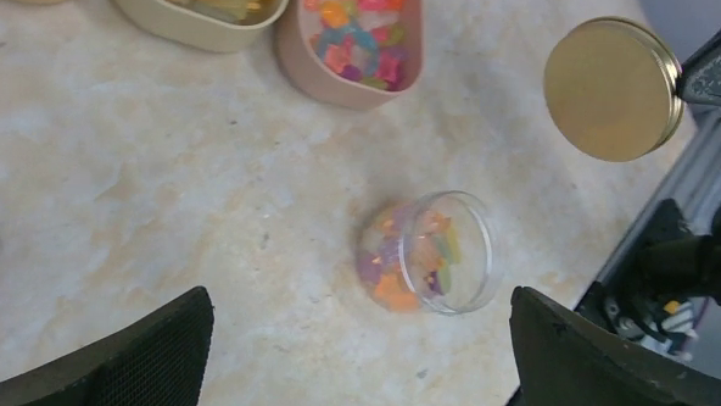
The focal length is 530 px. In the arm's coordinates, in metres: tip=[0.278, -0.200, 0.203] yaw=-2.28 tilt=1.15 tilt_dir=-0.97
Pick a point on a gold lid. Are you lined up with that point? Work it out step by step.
Gold lid: pixel (613, 71)
Where the gripper would land if it went straight down: (197, 324)
Error right in the image ≈ 0.176 m
Error up in the image ≈ 0.135 m
Image right, in the arm's axes = (cos(yaw), sin(yaw)) = (cos(-2.28), sin(-2.28)) = (-0.651, -0.759)
Image up, in the arm's axes = (-sin(yaw), cos(yaw)) = (0.759, -0.651)
Move = error right × image right + error up × image up = 0.176 × (-0.651, -0.759) + 0.135 × (0.759, -0.651) = (-0.012, -0.221) m
New position = tip + move = (0.278, -0.200) + (-0.012, -0.221) = (0.266, -0.421) m
Length of the move = √((-0.012)² + (-0.221)²) = 0.221 m
Lined up (within 0.02 m)? 0.221 ≥ 0.02, so no
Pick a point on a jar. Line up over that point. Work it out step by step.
Jar: pixel (426, 270)
Where the gripper would land if it went straight down: (197, 324)
Error right in the image ≈ 0.135 m
Error up in the image ≈ 0.037 m
Image right, in the arm's axes = (cos(yaw), sin(yaw)) = (cos(-2.28), sin(-2.28)) = (-0.651, -0.759)
Image up, in the arm's axes = (-sin(yaw), cos(yaw)) = (0.759, -0.651)
Move = error right × image right + error up × image up = 0.135 × (-0.651, -0.759) + 0.037 × (0.759, -0.651) = (-0.060, -0.127) m
New position = tip + move = (0.278, -0.200) + (-0.060, -0.127) = (0.218, -0.327) m
Length of the move = √((-0.060)² + (-0.127)²) = 0.140 m
Lined up before moving (within 0.02 m)? 0.140 ≥ 0.02, so no
